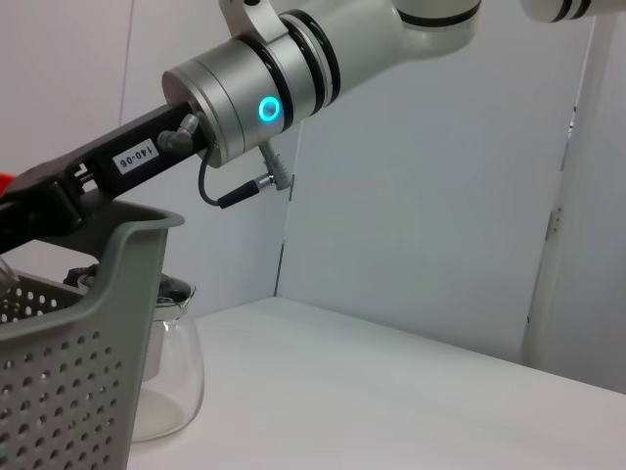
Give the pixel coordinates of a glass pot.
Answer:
[171,362]

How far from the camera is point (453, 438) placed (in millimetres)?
574

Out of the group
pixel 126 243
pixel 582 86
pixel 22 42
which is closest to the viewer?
pixel 126 243

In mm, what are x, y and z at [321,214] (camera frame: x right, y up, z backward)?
(24, 39, -980)

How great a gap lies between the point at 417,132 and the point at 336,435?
1.729 ft

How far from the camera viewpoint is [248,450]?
485mm

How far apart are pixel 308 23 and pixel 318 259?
68.1cm

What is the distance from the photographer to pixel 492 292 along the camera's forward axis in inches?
35.17

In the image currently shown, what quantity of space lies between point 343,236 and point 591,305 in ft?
1.228

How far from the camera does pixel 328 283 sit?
0.984 m

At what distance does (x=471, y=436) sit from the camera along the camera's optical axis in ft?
1.915

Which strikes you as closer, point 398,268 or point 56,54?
point 56,54

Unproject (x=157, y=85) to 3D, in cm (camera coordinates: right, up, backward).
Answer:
(-16.4, 16.9, -66.1)

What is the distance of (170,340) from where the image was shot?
476mm

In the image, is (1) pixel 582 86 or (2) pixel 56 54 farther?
(1) pixel 582 86

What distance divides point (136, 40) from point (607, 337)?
2.380ft

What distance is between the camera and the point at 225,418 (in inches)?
21.05

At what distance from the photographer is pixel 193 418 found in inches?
20.02
